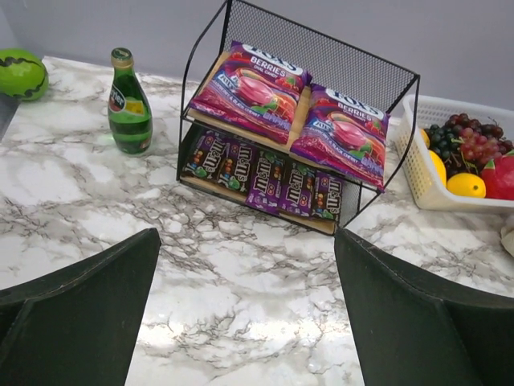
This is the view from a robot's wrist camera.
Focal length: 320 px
Q1. Determine if the green ball sits right or left of the packet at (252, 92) in the picture.
A1. Left.

Q2. Would the packet turn out narrow enough for fingers spreading to 20 cm? Answer yes or no.
A2. Yes.

